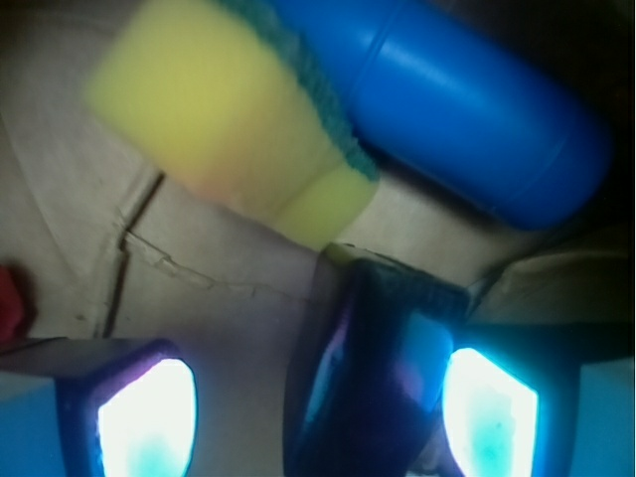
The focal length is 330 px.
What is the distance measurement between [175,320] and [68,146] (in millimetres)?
59

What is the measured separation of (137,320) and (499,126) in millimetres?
103

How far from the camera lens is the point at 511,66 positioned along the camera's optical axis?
0.205 ft

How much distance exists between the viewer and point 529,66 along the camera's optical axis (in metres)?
0.064

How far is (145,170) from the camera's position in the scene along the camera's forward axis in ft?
0.297

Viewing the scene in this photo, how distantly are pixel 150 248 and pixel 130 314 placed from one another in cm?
2.0

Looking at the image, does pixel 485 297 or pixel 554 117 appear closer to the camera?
pixel 554 117

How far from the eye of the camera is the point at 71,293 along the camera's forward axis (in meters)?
0.092

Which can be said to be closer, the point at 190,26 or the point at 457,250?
the point at 190,26

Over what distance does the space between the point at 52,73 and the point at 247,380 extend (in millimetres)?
107

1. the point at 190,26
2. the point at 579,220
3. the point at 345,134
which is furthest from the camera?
the point at 579,220

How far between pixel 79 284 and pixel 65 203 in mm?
24

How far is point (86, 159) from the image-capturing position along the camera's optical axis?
3.54 inches

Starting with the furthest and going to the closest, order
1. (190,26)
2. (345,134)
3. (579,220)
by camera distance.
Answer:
(579,220)
(345,134)
(190,26)

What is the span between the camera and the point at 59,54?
0.286ft

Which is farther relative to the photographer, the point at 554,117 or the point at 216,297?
the point at 216,297

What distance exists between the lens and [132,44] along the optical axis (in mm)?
43

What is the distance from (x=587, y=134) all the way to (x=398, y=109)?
3.8 centimetres

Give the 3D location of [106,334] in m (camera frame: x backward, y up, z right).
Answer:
(-0.094, -0.027, -0.058)

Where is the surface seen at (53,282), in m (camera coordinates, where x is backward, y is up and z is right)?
(-0.092, -0.012, -0.073)

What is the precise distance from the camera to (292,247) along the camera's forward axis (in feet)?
0.310

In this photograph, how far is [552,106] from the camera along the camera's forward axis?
6.1cm

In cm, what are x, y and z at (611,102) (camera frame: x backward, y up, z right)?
(-8.0, 3.9, 8.6)
